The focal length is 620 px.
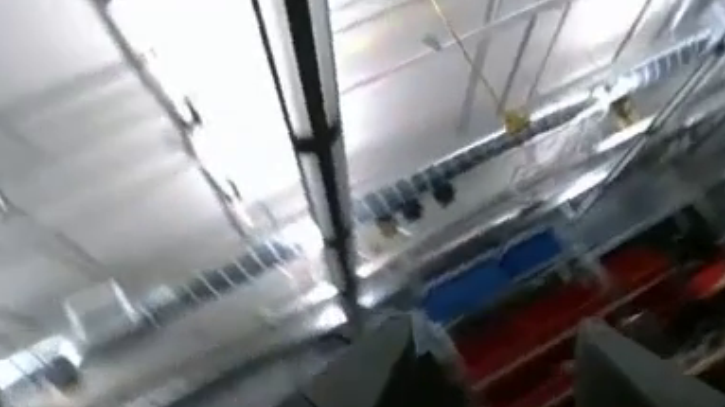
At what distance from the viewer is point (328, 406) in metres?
0.070

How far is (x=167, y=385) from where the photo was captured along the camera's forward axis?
4.367 m

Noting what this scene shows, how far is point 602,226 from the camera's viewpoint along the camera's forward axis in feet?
14.983

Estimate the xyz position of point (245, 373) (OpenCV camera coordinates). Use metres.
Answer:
(-0.823, 1.221, 4.452)

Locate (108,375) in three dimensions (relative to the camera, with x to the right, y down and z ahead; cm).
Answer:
(-164.0, 113.2, 416.8)

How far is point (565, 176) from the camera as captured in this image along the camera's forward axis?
15.586 ft

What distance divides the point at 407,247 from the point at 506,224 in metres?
0.817

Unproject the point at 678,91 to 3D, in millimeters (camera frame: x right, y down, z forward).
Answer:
(2348, -834, 4343)

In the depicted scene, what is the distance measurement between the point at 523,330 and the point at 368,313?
123.3 centimetres

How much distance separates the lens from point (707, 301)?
3737 mm

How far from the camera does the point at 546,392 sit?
3648 millimetres

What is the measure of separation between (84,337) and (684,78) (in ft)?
14.387

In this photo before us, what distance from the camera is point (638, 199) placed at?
4.629 meters

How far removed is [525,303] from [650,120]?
5.597ft

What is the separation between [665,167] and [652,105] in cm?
63.9

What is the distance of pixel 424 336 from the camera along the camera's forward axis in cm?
402.9

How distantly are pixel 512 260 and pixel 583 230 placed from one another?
2.617 ft

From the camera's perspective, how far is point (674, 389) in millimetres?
70
